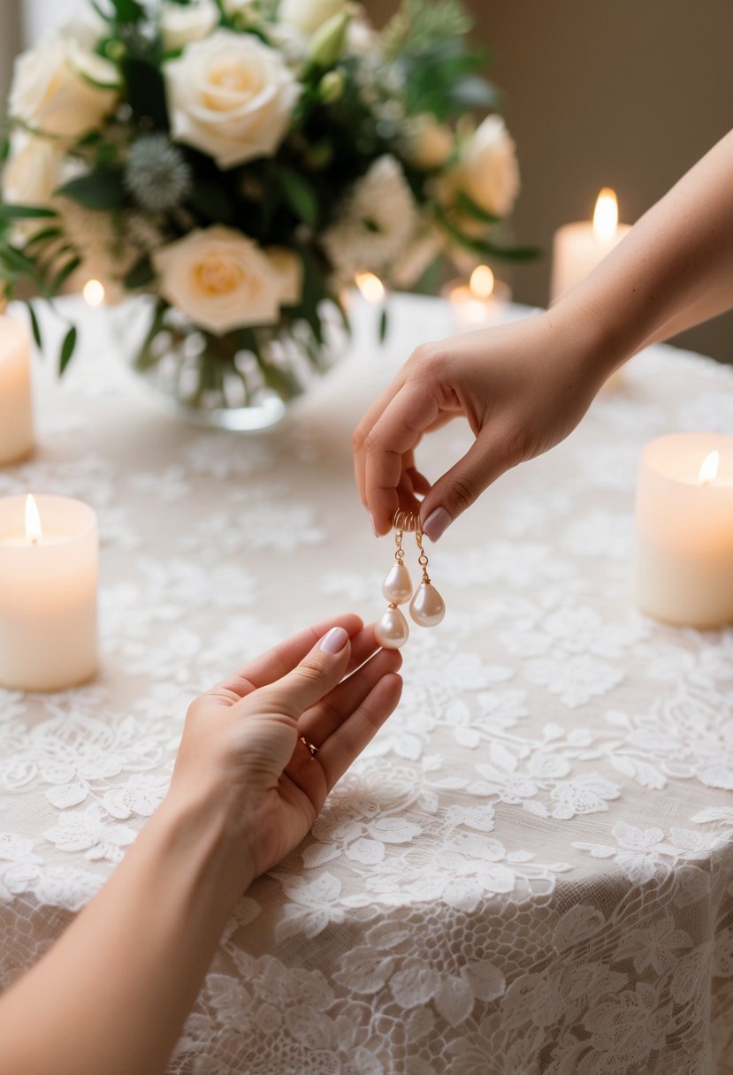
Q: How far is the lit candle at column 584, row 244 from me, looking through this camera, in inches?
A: The depth is 49.2 in.
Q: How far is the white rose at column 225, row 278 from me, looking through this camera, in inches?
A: The depth is 40.3 in.
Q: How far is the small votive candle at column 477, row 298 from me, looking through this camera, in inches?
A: The depth is 55.0 in.
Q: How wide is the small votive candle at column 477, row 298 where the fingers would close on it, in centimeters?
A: About 4.6 cm.
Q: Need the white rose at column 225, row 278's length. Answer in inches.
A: About 3.5 in.
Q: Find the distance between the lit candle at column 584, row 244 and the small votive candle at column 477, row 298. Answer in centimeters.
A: They're about 16.4 cm apart.
